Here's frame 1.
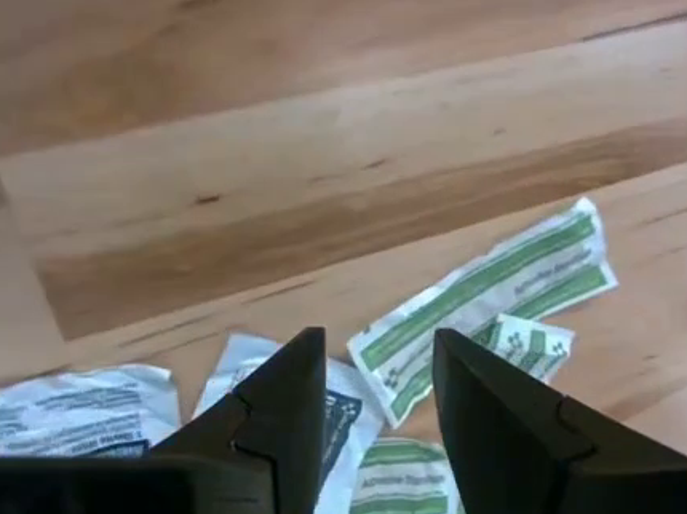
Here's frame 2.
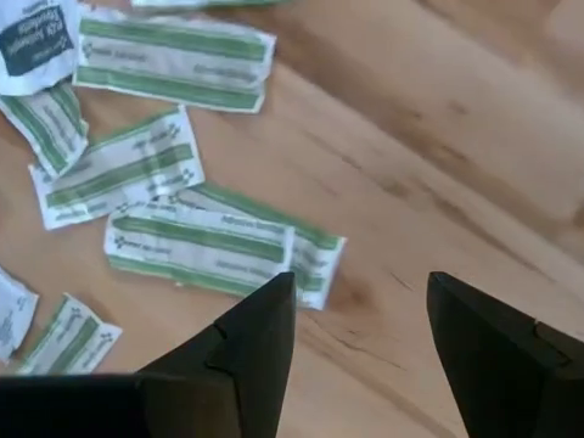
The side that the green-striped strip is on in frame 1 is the right.
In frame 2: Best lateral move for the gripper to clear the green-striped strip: right.
